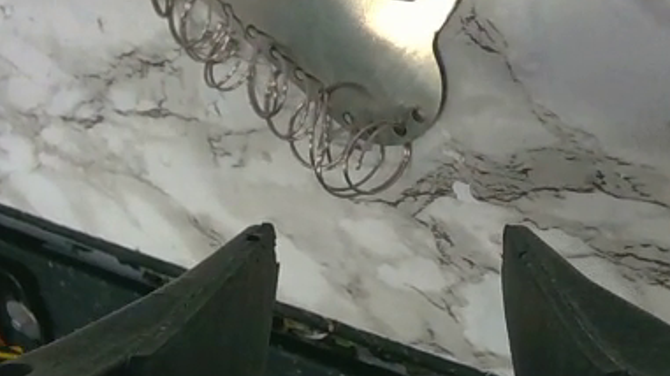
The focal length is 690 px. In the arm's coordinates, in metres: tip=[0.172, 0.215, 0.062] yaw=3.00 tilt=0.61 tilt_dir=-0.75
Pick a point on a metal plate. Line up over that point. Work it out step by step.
Metal plate: pixel (366, 43)
Going straight down, the gripper lands at: (492, 135)
Error right in the picture ≈ -0.039 m
Error up in the picture ≈ 0.020 m
Picture right, in the arm's axes = (cos(yaw), sin(yaw)) = (cos(3.00), sin(3.00)) = (-0.990, 0.141)
Picture up, in the arm's axes = (-sin(yaw), cos(yaw)) = (-0.141, -0.990)
Move = error right × picture right + error up × picture up = -0.039 × (-0.990, 0.141) + 0.020 × (-0.141, -0.990) = (0.036, -0.025) m
New position = tip + move = (0.172, 0.215) + (0.036, -0.025) = (0.208, 0.190) m
Distance to move = √(0.036² + (-0.025)²) = 0.044 m
Already lined up (within 0.02 m)? 0.044 ≥ 0.02, so no
